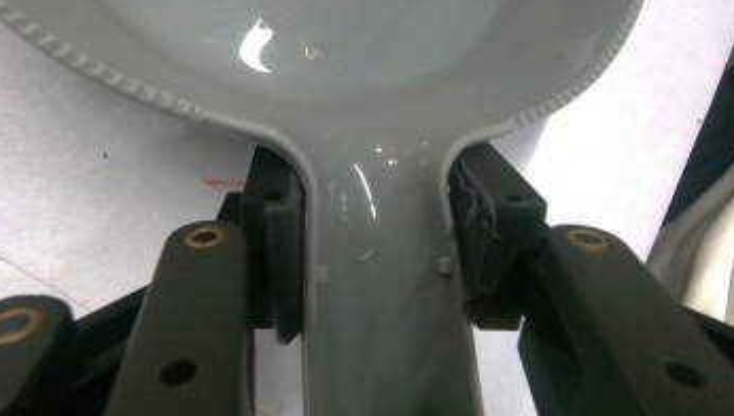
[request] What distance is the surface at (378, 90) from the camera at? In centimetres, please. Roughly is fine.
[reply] 11 centimetres
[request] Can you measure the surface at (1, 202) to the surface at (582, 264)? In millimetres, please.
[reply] 114 millimetres
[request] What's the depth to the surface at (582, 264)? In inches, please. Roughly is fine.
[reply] 3 inches
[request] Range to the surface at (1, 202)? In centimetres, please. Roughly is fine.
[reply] 9 centimetres
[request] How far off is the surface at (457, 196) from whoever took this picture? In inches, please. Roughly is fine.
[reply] 4 inches
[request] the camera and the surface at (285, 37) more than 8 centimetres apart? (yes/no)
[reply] yes
